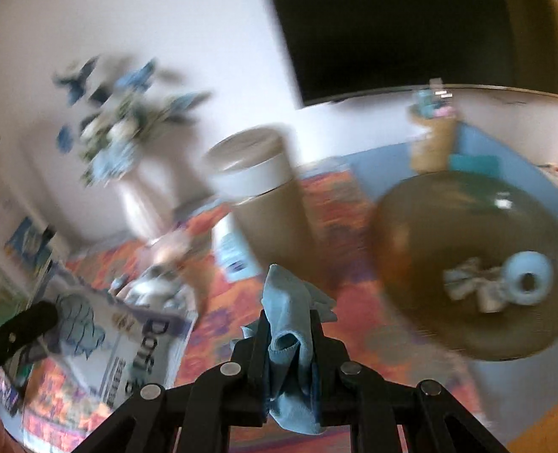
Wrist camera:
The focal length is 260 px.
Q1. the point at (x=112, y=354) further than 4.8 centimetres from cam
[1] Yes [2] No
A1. 1

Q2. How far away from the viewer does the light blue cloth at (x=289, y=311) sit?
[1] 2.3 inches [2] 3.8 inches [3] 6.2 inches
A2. 2

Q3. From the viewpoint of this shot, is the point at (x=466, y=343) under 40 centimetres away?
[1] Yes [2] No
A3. 1

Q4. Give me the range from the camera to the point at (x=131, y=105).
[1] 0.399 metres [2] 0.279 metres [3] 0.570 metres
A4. 1

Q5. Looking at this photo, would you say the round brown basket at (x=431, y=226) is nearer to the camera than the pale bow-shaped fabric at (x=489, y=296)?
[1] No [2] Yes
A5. 1

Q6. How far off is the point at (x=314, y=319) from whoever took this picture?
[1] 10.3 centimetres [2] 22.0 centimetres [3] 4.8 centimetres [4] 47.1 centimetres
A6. 1

